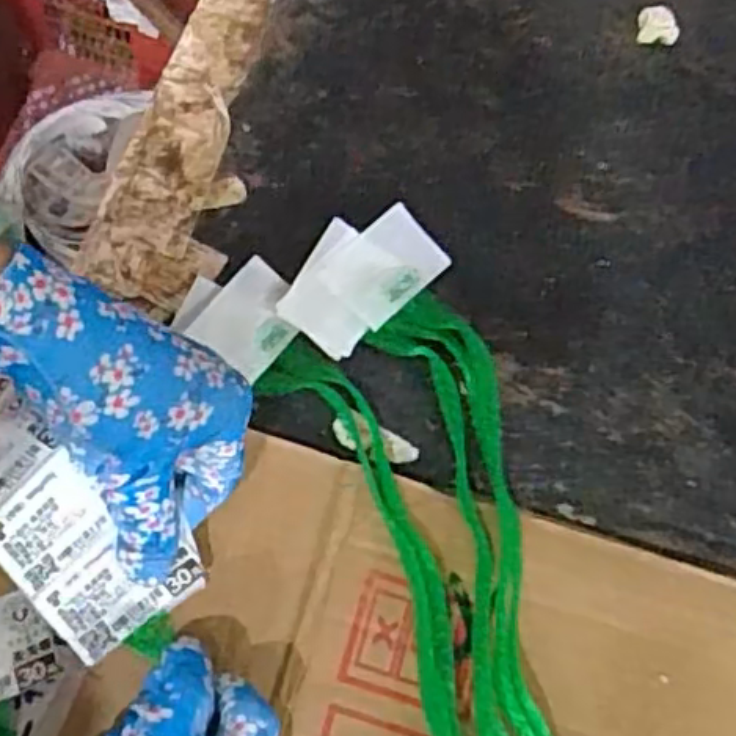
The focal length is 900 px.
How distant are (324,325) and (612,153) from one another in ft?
0.615

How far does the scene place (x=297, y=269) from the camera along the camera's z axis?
1.431 feet

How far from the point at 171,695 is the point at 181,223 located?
0.753 feet

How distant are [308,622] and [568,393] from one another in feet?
0.545

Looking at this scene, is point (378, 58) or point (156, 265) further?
point (378, 58)

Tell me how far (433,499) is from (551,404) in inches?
3.09

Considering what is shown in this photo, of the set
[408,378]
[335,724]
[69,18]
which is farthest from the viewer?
[69,18]

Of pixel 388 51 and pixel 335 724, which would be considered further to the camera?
pixel 388 51

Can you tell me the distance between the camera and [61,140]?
0.840 metres

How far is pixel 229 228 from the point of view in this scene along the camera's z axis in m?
0.446

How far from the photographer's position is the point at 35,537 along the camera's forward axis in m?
0.335

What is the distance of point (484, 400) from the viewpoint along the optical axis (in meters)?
0.424

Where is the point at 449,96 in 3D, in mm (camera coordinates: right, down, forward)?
(44, -148, 488)

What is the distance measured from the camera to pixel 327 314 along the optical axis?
0.434 metres

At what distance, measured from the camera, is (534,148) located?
485 millimetres

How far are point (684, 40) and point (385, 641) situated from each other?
365 millimetres

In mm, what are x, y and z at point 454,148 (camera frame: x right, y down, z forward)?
(46, -117, 478)

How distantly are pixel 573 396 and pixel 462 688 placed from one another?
147 mm

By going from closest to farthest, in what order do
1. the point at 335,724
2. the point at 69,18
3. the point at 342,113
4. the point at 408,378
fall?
the point at 335,724 < the point at 408,378 < the point at 342,113 < the point at 69,18

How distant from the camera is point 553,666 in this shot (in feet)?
1.272

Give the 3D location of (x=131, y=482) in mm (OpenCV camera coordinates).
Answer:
(-90, 43, 336)

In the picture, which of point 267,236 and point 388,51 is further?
point 388,51

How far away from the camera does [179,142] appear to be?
1.515 feet
